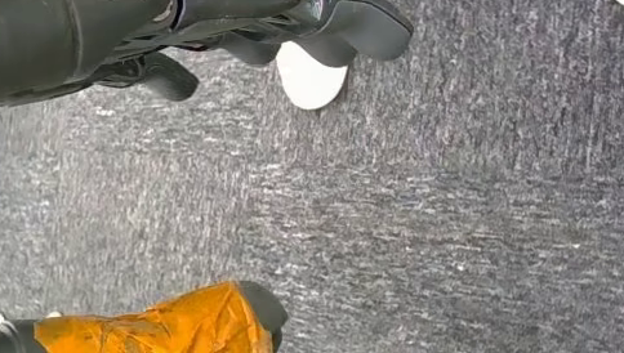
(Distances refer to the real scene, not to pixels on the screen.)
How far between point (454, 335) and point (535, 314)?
76 mm

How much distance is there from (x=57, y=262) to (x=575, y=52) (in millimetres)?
782

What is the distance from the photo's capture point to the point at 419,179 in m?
0.579

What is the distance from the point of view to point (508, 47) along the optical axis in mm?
553

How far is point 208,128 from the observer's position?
0.739 metres

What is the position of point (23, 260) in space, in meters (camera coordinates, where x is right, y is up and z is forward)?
(-0.505, -0.148, 0.924)

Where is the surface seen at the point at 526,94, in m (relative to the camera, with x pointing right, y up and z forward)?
(0.197, 0.075, 0.538)

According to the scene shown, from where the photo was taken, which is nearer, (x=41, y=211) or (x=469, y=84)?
(x=469, y=84)

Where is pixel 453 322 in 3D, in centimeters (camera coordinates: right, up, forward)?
(13.4, -14.0, 53.9)

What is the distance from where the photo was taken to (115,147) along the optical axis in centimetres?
83.3

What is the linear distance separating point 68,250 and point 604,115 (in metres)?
0.755

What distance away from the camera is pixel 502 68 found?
55.2 centimetres

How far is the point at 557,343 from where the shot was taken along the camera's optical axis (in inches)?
19.40

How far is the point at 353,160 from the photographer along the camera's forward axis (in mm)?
620

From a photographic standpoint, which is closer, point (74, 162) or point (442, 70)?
point (442, 70)

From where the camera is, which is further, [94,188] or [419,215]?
[94,188]

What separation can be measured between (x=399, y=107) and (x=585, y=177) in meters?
0.191

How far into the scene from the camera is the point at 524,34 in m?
0.547

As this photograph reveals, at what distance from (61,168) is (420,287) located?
64.1cm

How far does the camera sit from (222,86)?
28.97 inches

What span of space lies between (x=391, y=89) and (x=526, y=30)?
139mm
